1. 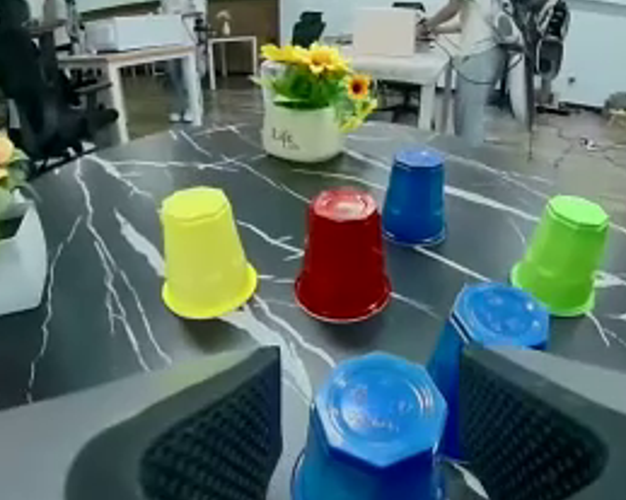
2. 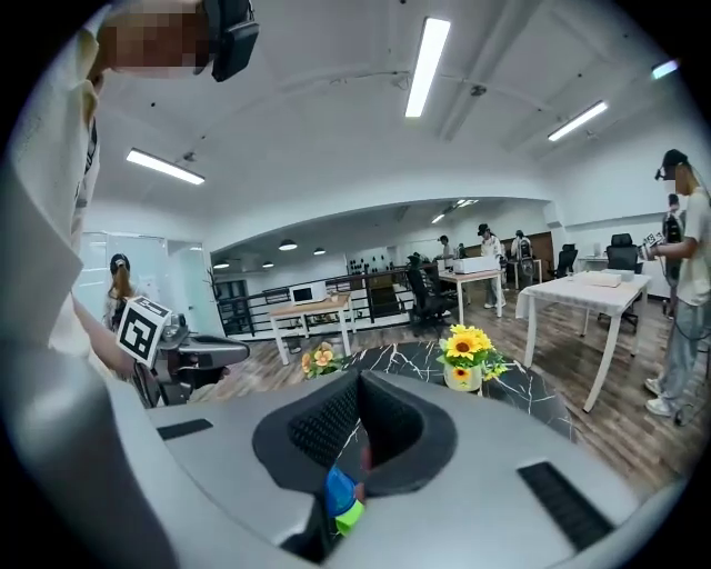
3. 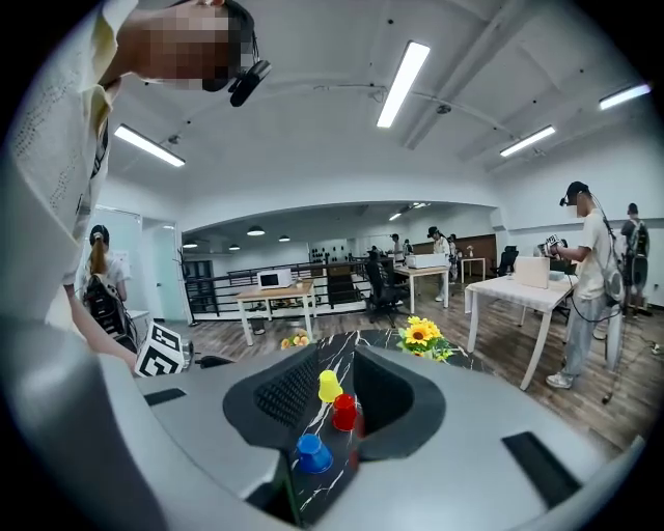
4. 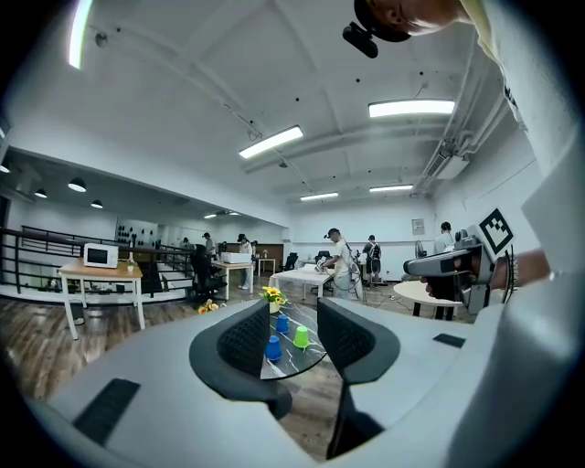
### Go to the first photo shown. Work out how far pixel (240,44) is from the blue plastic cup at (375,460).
About 6226mm.

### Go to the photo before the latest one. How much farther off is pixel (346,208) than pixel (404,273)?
Looks like 2420mm.

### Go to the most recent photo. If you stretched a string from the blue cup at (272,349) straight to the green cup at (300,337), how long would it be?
roughly 151mm

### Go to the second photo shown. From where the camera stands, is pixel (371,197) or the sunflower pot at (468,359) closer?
The sunflower pot at (468,359).

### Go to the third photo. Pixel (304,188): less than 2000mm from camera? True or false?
false

